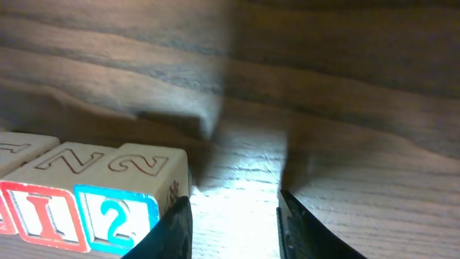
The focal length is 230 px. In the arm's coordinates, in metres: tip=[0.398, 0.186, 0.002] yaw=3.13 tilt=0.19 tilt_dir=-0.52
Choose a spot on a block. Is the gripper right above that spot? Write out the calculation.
Block: at (136, 182)
Going straight down, the gripper lands at: (231, 199)
Error right in the image ≈ -0.027 m
Error up in the image ≈ 0.022 m
Image right, in the arm's axes = (cos(yaw), sin(yaw)) = (cos(3.13), sin(3.13)) = (-1.000, 0.012)
Image up, in the arm's axes = (-sin(yaw), cos(yaw)) = (-0.012, -1.000)
Move = error right · image right + error up · image up = -0.027 · (-1.000, 0.012) + 0.022 · (-0.012, -1.000) = (0.027, -0.022) m
New position = tip + move = (0.398, 0.186) + (0.027, -0.022) = (0.425, 0.164) m
Length of the move = √(0.027² + (-0.022)²) = 0.035 m
Lined up (within 0.02 m)? 0.035 ≥ 0.02, so no
